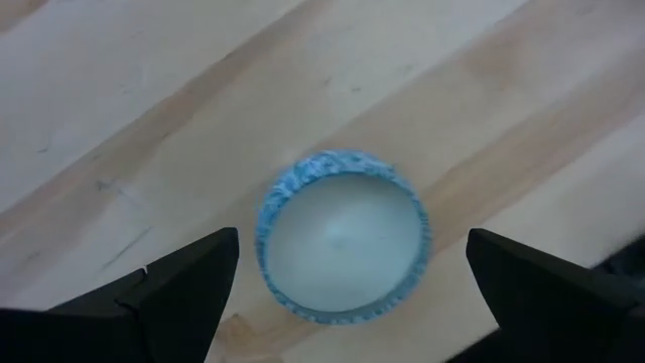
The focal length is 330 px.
Looking at point <388, 124> and the blue-patterned candle bowl @ <343, 242>, the one further back is point <388, 124>.
Point <530, 117> sits 142 mm from the camera.
From the viewpoint of this photo, point <227, 265> is 97 mm away.
The range from the camera to point <544, 228> is 162 mm.
Point <95, 105> is at a depth of 116 mm.
For point <470, 317> versus point <157, 52>, closer to the camera is point <157, 52>.
Straight-line distance, the blue-patterned candle bowl @ <343, 242> to point <157, 52>: 92 mm.
